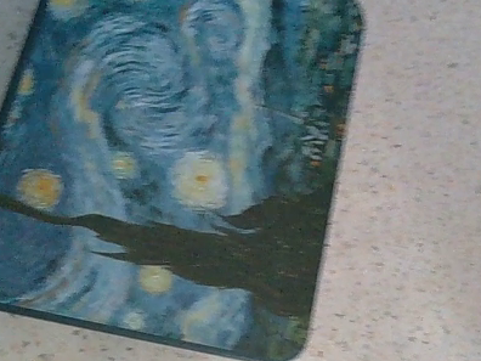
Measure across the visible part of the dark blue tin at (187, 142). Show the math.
Actual size ≈ 12.8 cm
Edge pixels: (2, 105), (337, 172)
Apparent size = √((337 − 2)² + (172 − 105)²) = 342 px
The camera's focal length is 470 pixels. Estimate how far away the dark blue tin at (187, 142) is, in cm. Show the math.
Distance from the camera = focal length × actual size ÷ apparent size = 470 × 12.8 ÷ 342 = 17.6 cm
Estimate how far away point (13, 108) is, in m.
0.150
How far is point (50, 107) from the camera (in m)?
0.155
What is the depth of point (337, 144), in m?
0.207
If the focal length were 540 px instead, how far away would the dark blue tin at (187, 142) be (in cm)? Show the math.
Distance from the camera = focal length × actual size ÷ apparent size = 540 × 12.8 ÷ 342 = 20.2 cm
